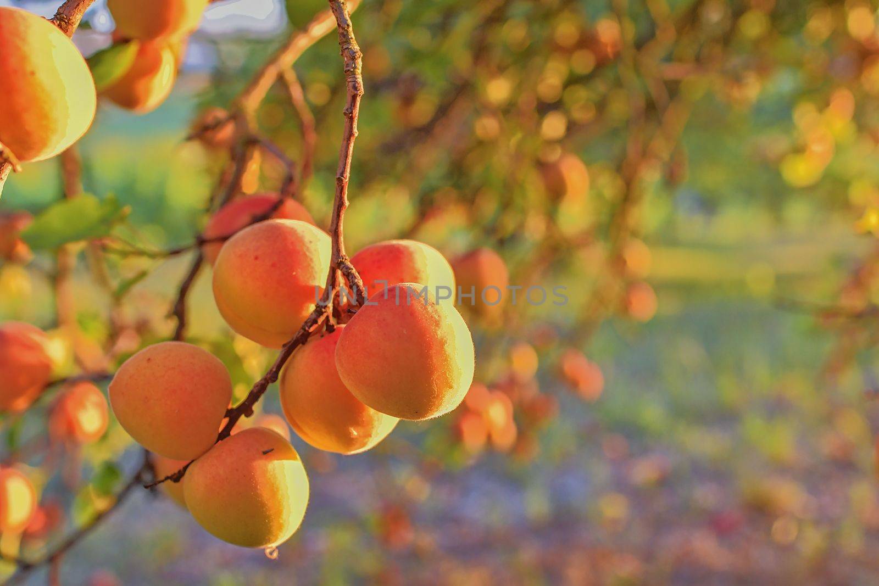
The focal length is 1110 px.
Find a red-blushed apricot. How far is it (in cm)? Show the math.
Pixel: (406, 353)
Opposite edges: (348, 323), (468, 386)
Size in the image = sqrt((468 - 348)**2 + (386 - 323)**2) = 136 px
Actual size ~ 4.3 cm
Depth = focal length * actual size / size in the image = 1110 * 4.3 / 136 = 35.1 cm
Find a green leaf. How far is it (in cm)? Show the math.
Pixel: (74, 221)
Opposite edges: (21, 237), (127, 207)
Size in the image = sqrt((127 - 21)**2 + (237 - 207)**2) = 110 px
Actual size ~ 4.4 cm
Depth = focal length * actual size / size in the image = 1110 * 4.4 / 110 = 44.4 cm
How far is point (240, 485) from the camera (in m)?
0.37
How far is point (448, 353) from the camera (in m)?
0.35
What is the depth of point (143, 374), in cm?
39.1
